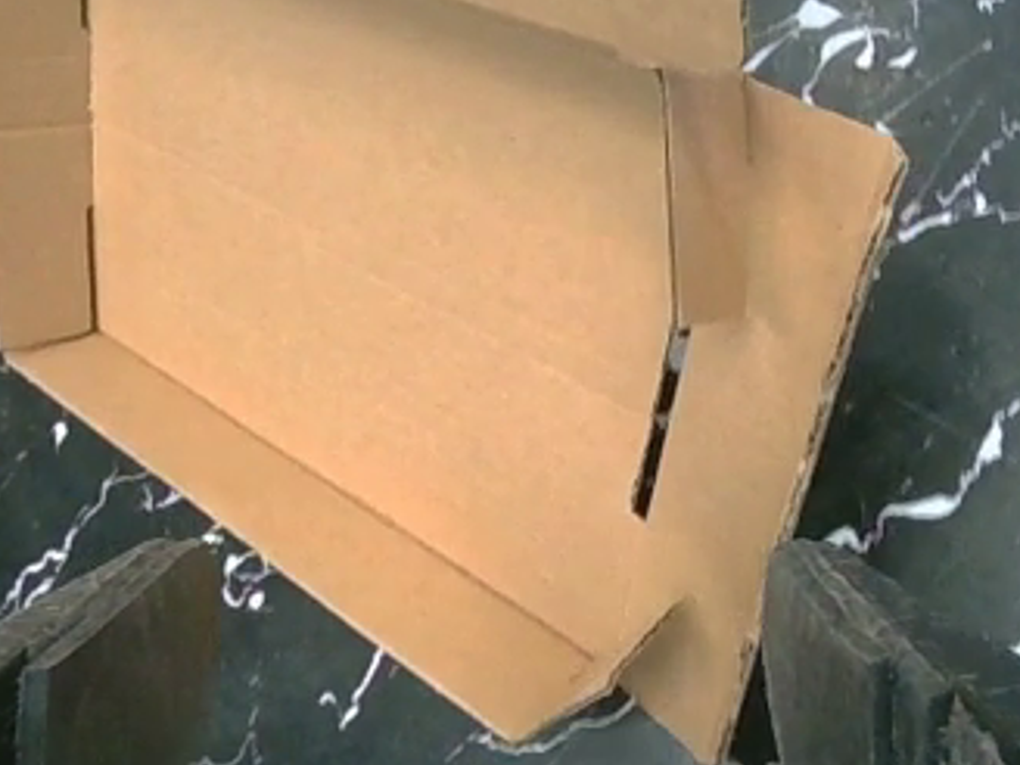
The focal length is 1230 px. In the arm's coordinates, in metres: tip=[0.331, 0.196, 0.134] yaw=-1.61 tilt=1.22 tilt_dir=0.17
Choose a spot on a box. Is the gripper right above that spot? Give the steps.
Box: pixel (408, 228)
Spot straight below the gripper: (717, 633)
Offset right in the picture ≈ -0.056 m
Offset up in the picture ≈ 0.085 m
Picture right, in the arm's axes = (cos(yaw), sin(yaw)) = (cos(-1.61), sin(-1.61)) = (-0.039, -0.999)
Picture up, in the arm's axes = (-sin(yaw), cos(yaw)) = (0.999, -0.039)
Move = offset right × picture right + offset up × picture up = -0.056 × (-0.039, -0.999) + 0.085 × (0.999, -0.039) = (0.087, 0.053) m
Goal = tip + move = (0.331, 0.196) + (0.087, 0.053) = (0.418, 0.249) m
Length of the move = √(0.087² + 0.053²) = 0.102 m
Lined up (within 0.02 m)? 0.102 ≥ 0.02, so no
